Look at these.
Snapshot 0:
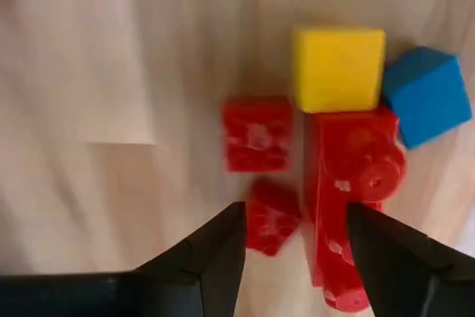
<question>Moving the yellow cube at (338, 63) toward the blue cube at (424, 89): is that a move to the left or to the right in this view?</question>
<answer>right</answer>
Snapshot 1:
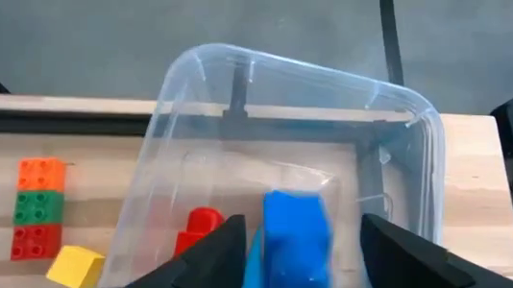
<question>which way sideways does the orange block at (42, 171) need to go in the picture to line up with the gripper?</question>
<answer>right</answer>
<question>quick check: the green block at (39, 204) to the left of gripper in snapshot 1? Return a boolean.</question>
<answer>true</answer>
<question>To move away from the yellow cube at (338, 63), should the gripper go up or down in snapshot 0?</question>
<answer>down</answer>
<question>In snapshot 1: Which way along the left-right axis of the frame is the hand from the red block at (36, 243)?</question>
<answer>right</answer>
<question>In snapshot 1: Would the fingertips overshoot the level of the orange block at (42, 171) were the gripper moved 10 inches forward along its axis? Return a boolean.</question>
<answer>true</answer>
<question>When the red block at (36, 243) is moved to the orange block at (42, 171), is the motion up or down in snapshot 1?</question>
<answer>up</answer>
